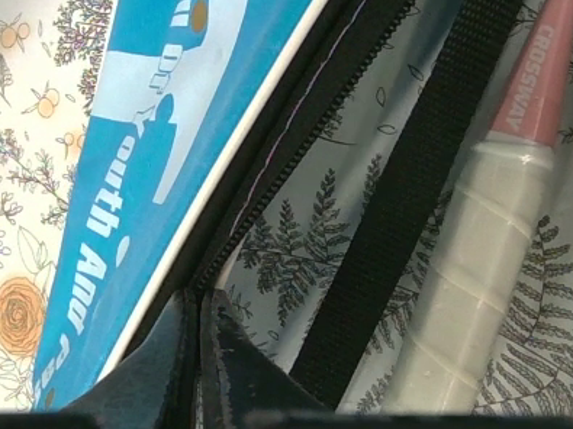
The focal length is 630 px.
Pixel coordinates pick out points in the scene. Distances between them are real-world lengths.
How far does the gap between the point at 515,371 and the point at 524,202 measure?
0.191 feet

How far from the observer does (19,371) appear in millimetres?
293

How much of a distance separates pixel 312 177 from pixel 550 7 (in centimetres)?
9.4

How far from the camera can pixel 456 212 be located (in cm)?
20.0

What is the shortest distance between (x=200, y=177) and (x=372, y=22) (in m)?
0.05

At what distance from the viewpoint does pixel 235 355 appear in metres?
0.10

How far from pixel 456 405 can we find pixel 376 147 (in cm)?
9.2

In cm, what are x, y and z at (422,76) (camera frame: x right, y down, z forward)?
(4.7, -4.8, 22.9)

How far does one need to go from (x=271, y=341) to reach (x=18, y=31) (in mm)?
202

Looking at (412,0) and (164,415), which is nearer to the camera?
(164,415)

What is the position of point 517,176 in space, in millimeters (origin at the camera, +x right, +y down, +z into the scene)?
(66, -11, 193)

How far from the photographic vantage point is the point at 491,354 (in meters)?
0.20

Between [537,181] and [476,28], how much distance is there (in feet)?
0.17

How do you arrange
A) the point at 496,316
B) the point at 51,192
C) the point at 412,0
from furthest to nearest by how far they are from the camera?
the point at 51,192, the point at 496,316, the point at 412,0

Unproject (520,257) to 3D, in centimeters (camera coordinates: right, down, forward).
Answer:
(6.7, 1.3, 19.2)

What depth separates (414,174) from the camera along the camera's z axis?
0.677 feet

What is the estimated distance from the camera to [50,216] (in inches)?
11.44

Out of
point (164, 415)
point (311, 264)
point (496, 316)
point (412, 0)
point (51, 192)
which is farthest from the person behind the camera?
point (51, 192)

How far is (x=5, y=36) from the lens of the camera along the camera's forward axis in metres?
0.31

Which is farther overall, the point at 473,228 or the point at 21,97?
the point at 21,97

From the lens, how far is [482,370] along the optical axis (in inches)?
7.69

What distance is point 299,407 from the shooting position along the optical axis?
0.08 metres

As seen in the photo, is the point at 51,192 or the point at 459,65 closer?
the point at 459,65
